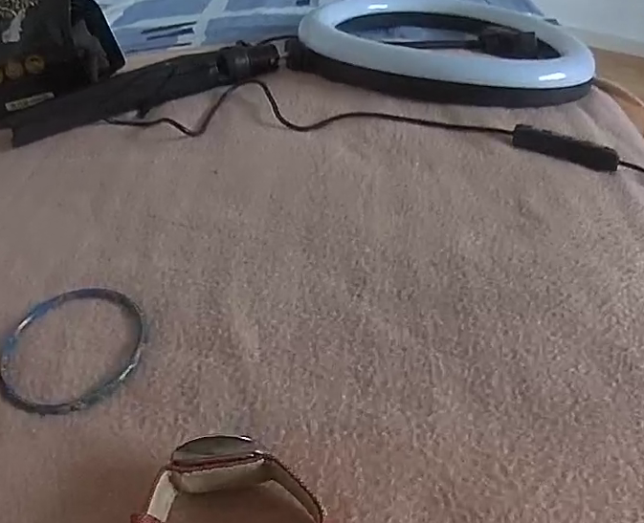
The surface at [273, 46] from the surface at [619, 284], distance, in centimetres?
32.4 centimetres
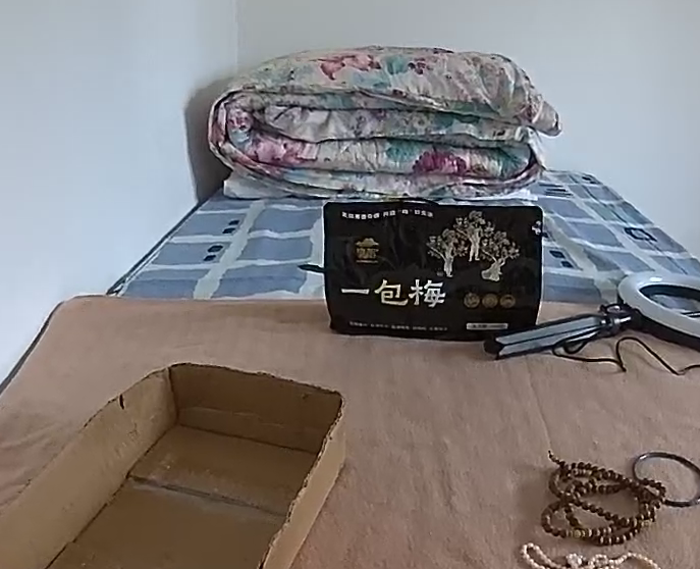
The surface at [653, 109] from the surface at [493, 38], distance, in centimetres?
53.1 centimetres
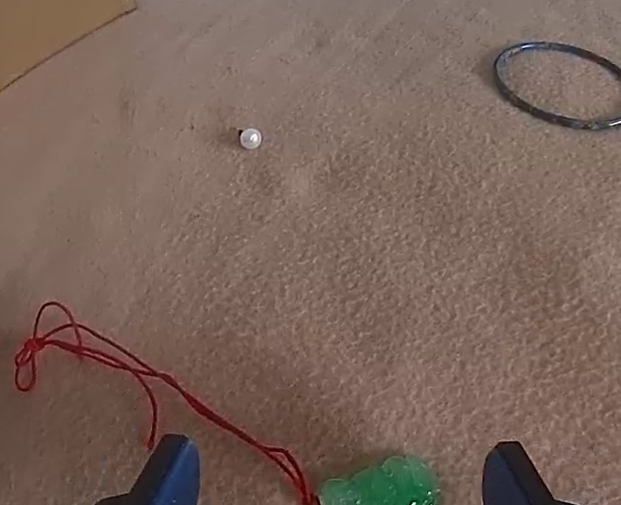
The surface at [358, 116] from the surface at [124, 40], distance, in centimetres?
17.3 centimetres
